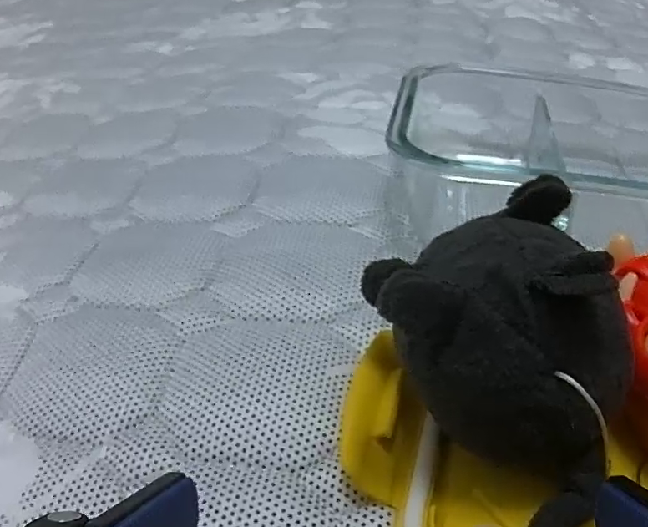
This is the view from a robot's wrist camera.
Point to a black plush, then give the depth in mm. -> column 507, row 352, 151 mm
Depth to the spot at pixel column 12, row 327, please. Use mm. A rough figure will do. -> around 258 mm
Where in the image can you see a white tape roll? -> I can't see the white tape roll here.
